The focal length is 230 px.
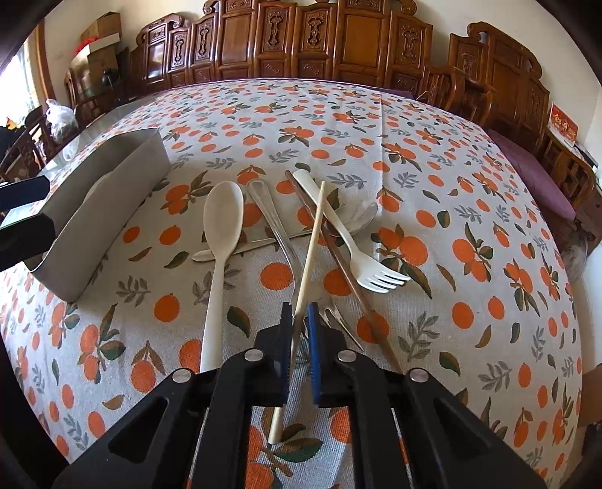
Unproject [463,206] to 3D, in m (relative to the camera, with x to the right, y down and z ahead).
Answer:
(0.178, -0.051, 0.202)

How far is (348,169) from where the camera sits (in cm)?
22.9

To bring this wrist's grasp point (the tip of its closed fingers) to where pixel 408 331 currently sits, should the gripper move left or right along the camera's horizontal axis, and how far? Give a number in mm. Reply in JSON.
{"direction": "right", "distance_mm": 68}

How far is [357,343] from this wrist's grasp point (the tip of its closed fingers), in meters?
0.037

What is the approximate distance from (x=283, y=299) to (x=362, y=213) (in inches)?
3.65

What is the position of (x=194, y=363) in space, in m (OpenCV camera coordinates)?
(-0.063, 0.066, 0.117)

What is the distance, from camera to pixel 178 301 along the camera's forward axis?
14.1 centimetres

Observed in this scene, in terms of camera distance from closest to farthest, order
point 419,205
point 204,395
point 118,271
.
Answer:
point 204,395 → point 118,271 → point 419,205

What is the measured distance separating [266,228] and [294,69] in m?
1.230

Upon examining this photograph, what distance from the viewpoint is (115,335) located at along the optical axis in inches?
4.78

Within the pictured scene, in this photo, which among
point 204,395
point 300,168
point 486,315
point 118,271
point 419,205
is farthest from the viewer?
point 300,168

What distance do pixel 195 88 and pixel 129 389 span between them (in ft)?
2.532

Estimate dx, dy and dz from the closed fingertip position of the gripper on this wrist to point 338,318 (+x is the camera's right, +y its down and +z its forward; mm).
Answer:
(22, 3, 7)

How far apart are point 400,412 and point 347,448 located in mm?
58

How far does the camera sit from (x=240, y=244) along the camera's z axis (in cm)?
16.9

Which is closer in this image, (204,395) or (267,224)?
(204,395)

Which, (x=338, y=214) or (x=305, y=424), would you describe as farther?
(x=338, y=214)

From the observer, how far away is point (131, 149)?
0.232 metres

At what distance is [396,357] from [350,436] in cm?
5.4

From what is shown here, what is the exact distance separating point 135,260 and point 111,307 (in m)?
0.046

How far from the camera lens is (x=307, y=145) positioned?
257 mm

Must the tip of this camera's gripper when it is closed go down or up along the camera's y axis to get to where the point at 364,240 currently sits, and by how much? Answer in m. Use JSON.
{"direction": "up", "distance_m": 0.047}

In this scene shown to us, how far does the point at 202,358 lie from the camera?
11.6cm

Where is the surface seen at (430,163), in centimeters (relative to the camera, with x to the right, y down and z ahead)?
(17.0, -11.8, 24.9)

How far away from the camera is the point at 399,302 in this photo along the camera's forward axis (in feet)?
0.466

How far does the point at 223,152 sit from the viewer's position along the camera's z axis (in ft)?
0.831
